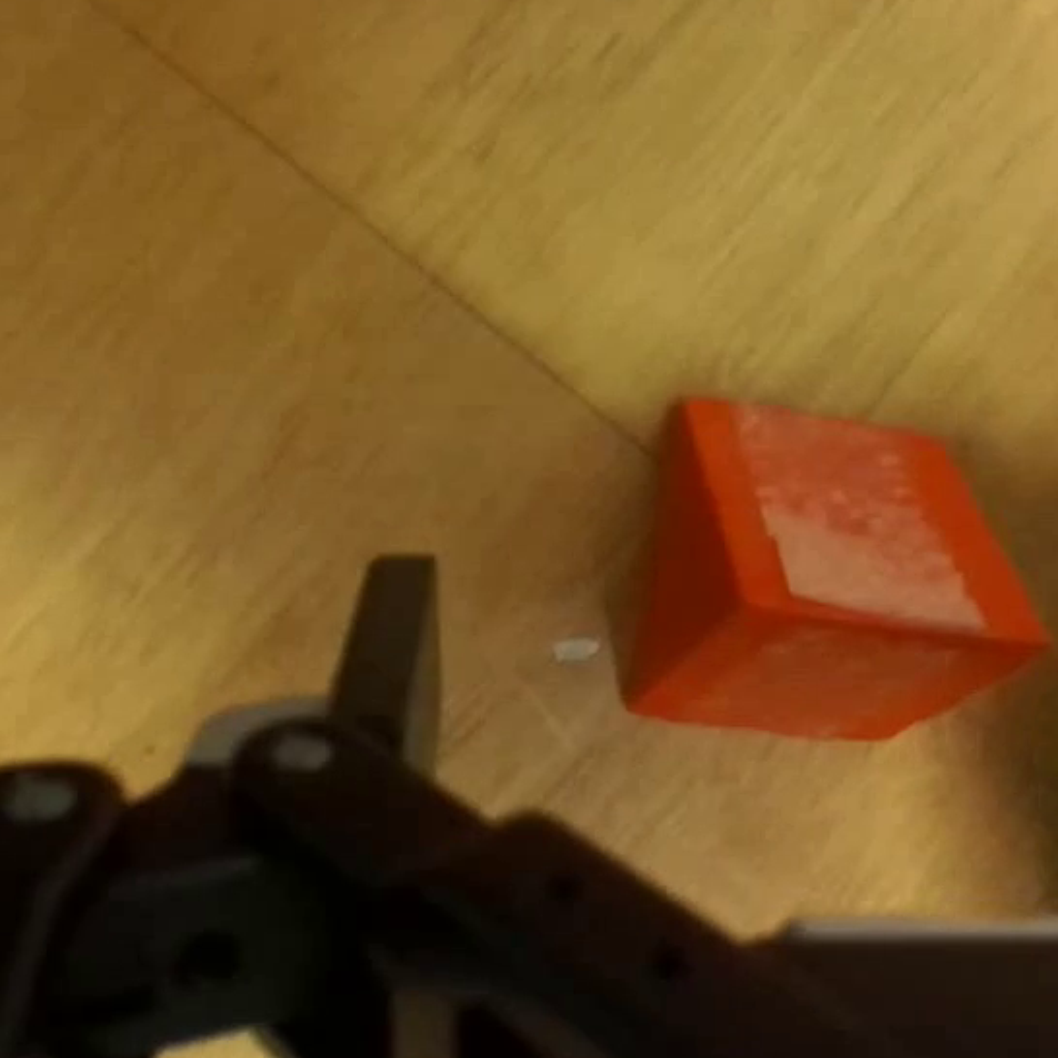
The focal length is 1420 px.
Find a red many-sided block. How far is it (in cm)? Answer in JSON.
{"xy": [836, 605], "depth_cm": 16.4}
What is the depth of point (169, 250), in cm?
18.2
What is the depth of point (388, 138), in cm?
18.6
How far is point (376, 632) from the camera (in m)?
0.135
